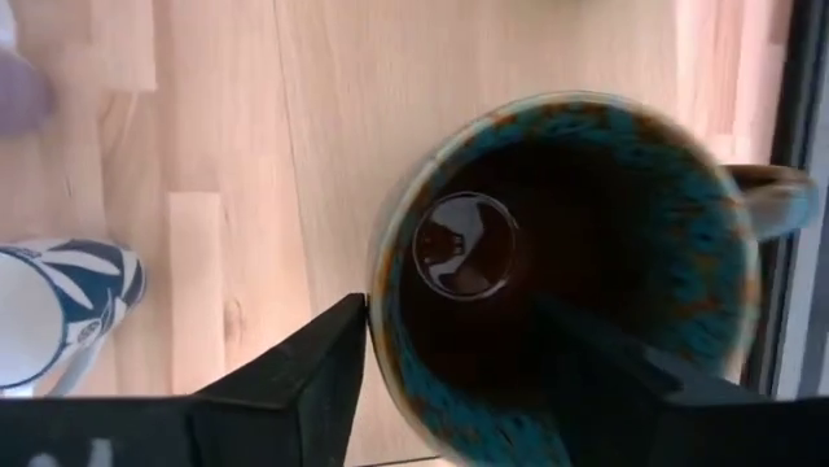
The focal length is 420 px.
What's the horizontal offset of the handle at pixel column 779, row 188 from the tool tip in this view (millimeters)?
=> right by 89 millimeters
How much up or down, in end-effector terms, separates the jaws' aim from the handle at pixel column 779, row 188 (millimeters)?
=> up by 29 millimeters
how much further does the gripper need to advance to be level with the mug at pixel column 73, row 280
(Unit: millimeters)
=> 131 millimeters
Estimate how much forward motion is left before the fingertips draw even with the handle at pixel column 779, row 188. (Unit: millimeters)
=> 14 millimeters
Is the mug at pixel column 73, row 280 located on the left relative to the gripper in this image?
=> yes
